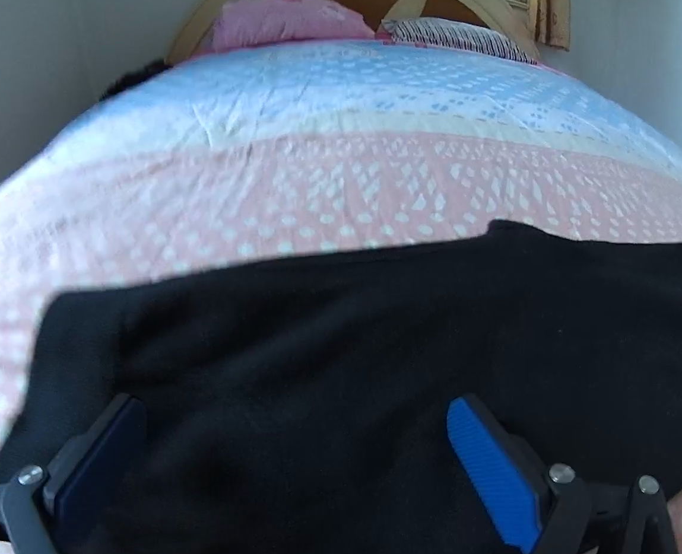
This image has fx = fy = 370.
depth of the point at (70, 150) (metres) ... 0.388
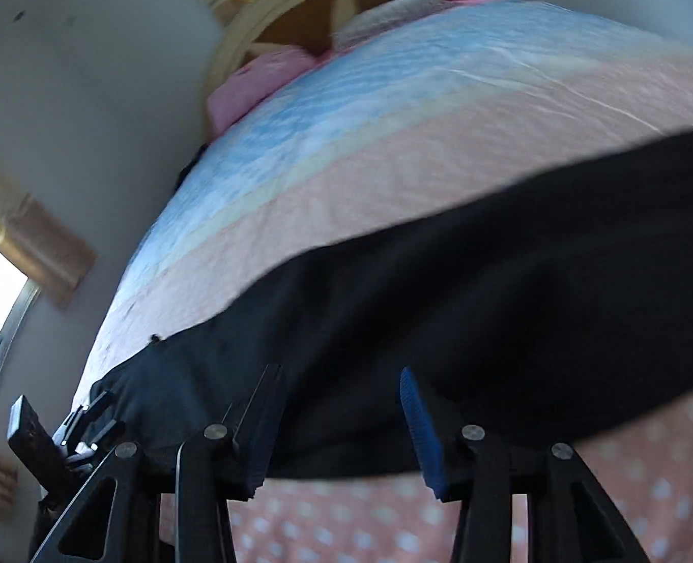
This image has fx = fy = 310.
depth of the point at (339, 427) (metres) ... 0.150
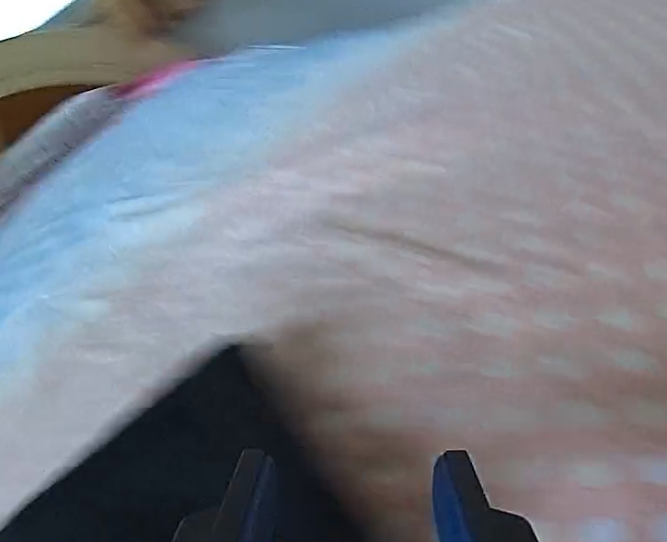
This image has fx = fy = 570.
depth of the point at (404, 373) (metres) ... 0.193
